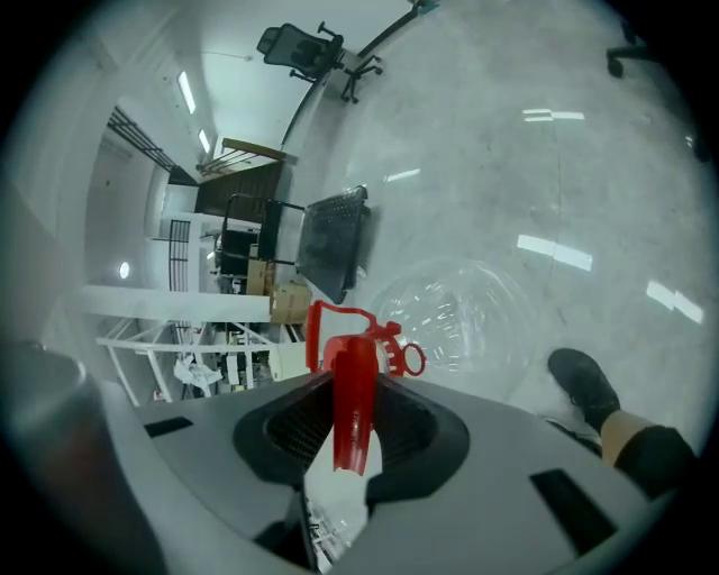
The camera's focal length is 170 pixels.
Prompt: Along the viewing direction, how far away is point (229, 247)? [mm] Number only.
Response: 2470

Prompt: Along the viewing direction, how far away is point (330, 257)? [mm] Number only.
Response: 937

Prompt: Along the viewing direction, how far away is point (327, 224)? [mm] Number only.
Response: 1002

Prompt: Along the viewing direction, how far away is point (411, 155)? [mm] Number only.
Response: 708

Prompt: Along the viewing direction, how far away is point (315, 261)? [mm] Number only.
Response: 1122

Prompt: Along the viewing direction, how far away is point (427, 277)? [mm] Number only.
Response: 636

